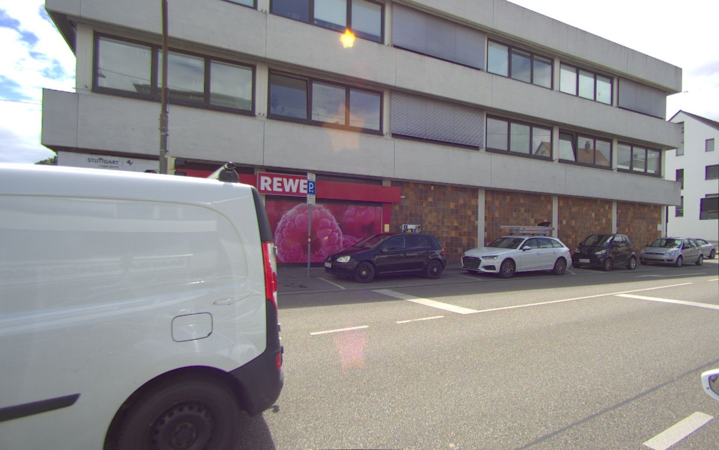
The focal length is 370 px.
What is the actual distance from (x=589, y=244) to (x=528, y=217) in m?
3.43

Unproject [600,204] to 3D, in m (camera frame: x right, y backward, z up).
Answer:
(14.18, -21.92, 1.31)

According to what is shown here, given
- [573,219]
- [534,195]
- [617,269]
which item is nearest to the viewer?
[617,269]

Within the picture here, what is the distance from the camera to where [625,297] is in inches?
329

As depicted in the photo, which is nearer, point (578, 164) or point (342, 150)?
point (342, 150)

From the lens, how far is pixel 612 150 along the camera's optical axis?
73.7 feet

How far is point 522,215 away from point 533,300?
1231cm

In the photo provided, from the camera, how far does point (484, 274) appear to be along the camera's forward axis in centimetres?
1289

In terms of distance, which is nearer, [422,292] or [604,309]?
[604,309]

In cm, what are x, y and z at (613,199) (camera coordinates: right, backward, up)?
(1536, -2253, 167)

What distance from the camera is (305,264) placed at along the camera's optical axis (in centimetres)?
251

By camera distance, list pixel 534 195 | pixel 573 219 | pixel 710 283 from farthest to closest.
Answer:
pixel 573 219 > pixel 534 195 > pixel 710 283

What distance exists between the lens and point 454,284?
1072 cm

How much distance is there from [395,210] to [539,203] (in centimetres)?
894

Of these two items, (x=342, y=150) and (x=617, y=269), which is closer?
(x=342, y=150)

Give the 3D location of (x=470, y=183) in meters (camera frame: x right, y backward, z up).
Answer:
(5.20, -17.66, 2.01)

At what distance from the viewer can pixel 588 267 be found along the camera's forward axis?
15867 millimetres

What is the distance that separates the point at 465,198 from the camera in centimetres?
1747

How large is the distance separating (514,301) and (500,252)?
4.97 metres

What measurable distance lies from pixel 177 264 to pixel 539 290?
9.52 metres

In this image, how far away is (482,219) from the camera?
1793cm

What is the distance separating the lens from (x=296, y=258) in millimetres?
2476

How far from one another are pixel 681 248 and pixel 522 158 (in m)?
9.59
